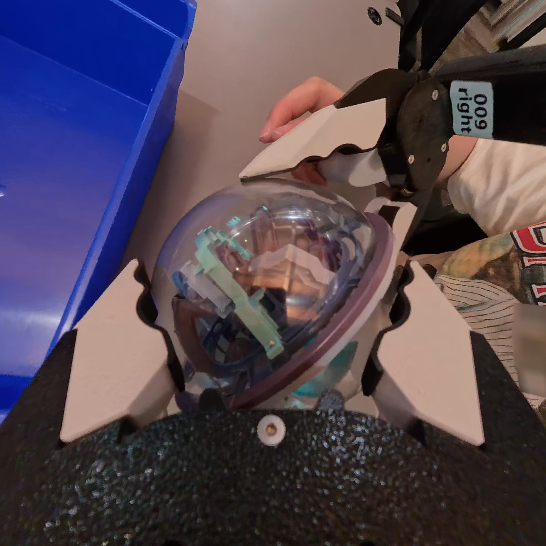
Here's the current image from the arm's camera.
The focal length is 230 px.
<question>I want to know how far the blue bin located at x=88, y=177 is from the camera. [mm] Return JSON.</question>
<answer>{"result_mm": 205}</answer>
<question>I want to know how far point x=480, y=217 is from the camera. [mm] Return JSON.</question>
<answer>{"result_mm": 335}</answer>
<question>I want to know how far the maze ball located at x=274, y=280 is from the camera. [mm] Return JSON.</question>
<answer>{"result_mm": 101}</answer>
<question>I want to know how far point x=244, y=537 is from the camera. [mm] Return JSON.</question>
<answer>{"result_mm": 37}</answer>
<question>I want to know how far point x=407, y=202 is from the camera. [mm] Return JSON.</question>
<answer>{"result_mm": 188}</answer>
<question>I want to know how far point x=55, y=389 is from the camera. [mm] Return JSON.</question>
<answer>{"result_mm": 61}</answer>
